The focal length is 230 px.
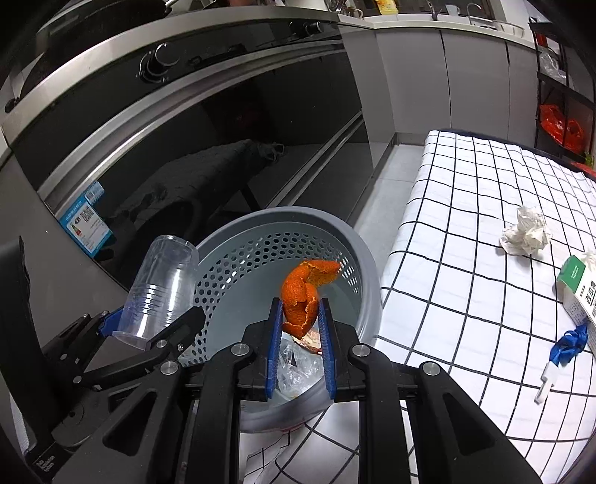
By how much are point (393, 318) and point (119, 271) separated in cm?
32.6

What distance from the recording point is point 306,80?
44.1cm

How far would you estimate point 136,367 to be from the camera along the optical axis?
0.081 m

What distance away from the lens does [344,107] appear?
61.5cm

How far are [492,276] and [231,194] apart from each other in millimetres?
391

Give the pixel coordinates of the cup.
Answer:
(160,290)

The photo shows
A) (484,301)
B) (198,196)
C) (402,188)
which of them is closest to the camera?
(484,301)

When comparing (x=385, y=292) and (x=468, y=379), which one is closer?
(x=468, y=379)

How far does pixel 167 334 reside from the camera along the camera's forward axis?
0.393ft

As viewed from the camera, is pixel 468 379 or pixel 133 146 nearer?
pixel 468 379

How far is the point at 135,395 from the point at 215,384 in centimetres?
2.9

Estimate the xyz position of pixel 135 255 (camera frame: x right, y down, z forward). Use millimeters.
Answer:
(-222, 2, 252)

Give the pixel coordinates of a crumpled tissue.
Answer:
(527,235)

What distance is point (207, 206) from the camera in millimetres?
337

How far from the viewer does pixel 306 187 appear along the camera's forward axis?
21.69 inches

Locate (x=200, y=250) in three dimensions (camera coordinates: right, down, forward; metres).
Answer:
(-0.140, -0.006, 0.304)

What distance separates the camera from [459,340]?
0.487ft

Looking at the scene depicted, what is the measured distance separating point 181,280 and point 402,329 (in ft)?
0.618

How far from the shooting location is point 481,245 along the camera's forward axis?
0.193m

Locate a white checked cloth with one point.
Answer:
[466, 231]

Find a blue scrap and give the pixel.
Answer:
(570, 343)
